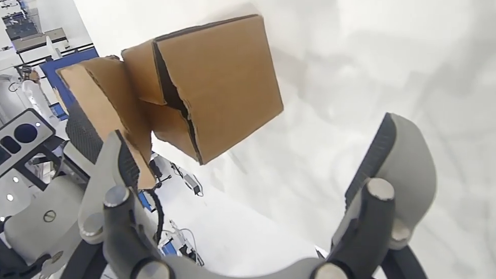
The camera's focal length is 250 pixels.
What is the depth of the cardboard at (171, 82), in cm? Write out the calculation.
Real span ≈ 7.9 cm
Edge pixels: (158, 38), (196, 160)
Span in pixels = √((196 - 158)² + (160 - 38)²) = 128 px
Distance from the camera = focal length × real span / span in pixels = 250 × 7.9 / 128 = 15.4 cm
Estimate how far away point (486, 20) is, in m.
0.090
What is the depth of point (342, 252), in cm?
6.6
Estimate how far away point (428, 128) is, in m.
0.124
